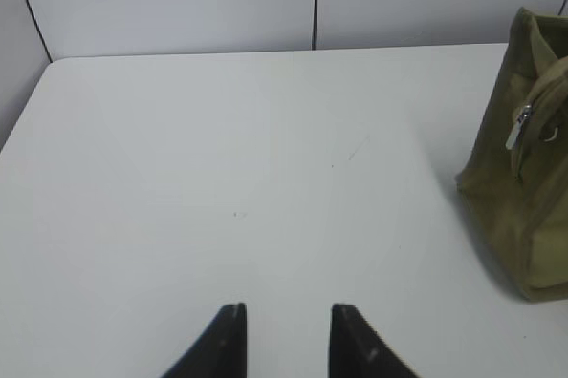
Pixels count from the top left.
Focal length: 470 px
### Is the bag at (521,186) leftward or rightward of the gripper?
right

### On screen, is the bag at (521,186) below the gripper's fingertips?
no

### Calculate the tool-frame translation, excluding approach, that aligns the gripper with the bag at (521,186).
right: 200 mm, down: 49 mm

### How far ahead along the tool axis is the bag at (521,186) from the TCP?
280 mm

